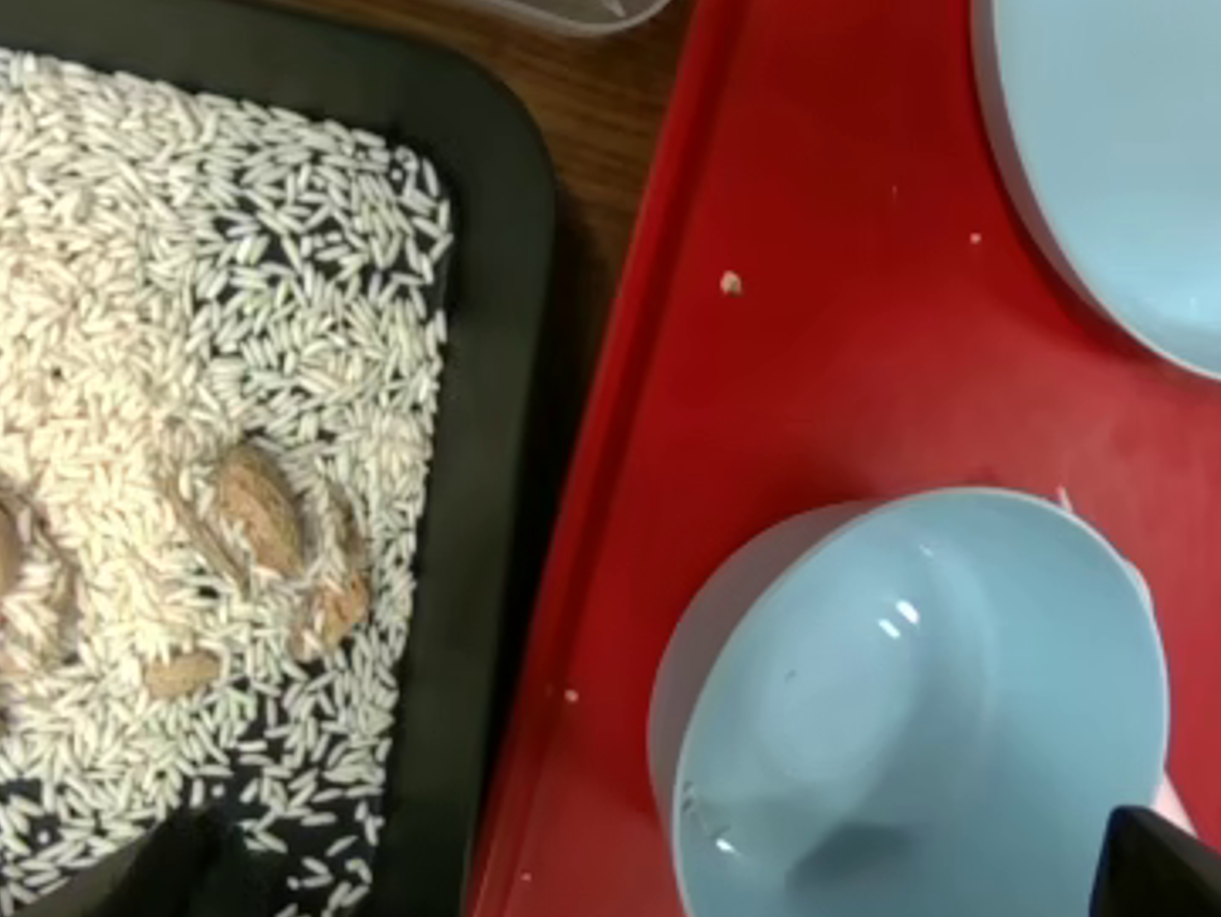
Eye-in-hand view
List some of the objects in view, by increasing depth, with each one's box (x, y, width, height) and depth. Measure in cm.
1. dried shiitake mushroom: [216, 443, 88, 132], 20.1 cm
2. dried shiitake mushroom: [145, 650, 78, 50], 20.6 cm
3. dried shiitake mushroom: [291, 477, 81, 186], 21.6 cm

